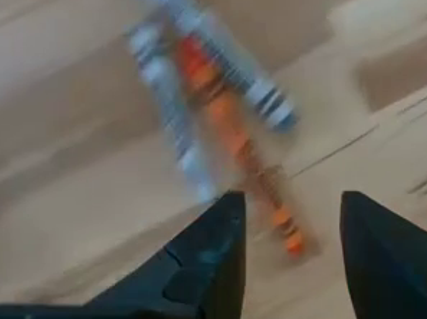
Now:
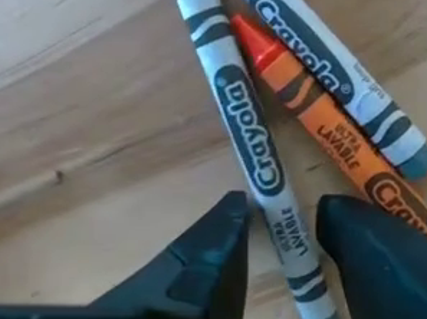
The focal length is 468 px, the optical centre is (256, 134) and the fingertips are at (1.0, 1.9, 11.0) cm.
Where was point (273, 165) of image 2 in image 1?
[189, 138]
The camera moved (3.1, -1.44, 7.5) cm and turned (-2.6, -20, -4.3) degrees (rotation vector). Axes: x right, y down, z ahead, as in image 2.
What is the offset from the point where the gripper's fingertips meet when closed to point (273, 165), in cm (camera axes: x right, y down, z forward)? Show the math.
In image 1: (189, 138)
Lens distortion: small
Corrected for the turn = (189, 138) rotated by (2.6, 20, 4.3) degrees = (355, 118)
Shift in x = 355 - 273 = 82 px
Pixels from centre = 355 - 256 = 99 px
Depth = (focal length × move right - pixels from centre × move ahead) / shift = (468 × 3.1 - 99 × 7.5) / 82 = (1450.8 - 742.5) / 82 = 708.3 / 82 = 8.6 cm
Right of the camera = (x - centre x) × depth / focal length = (273 - 256) × 8.6 / 468 = 0.3 cm
Down from the camera = (y - centre y) × depth / focal length = (165 - 134) × 8.6 / 468 = 0.6 cm
From the fingertips = (right, down, depth) - fingertips = (0.3, 0.6, 8.6) - (1.0, 1.9, 11.0) = (-0.7, -1.3, -2.4) cm
Between the fingers? no
